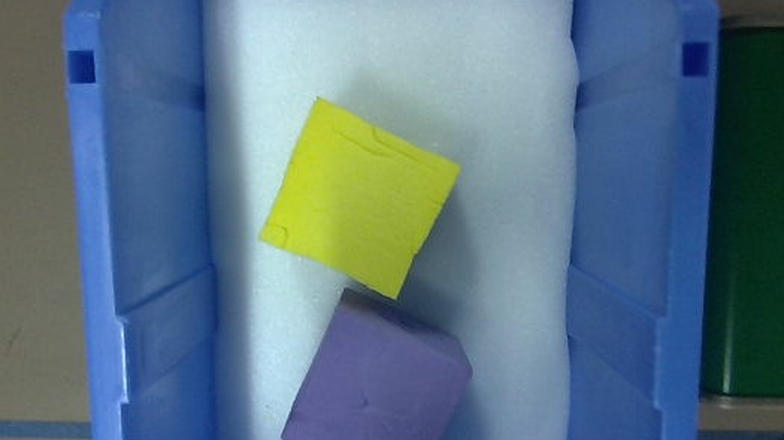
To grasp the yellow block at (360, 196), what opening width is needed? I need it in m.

0.060 meters wide.

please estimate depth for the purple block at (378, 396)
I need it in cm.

About 27.4 centimeters from the camera.

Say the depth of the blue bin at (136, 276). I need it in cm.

24.8 centimeters.

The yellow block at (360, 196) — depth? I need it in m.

Roughly 0.266 meters.

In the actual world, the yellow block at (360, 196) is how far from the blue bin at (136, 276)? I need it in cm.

Somewhere around 8.8 centimeters.

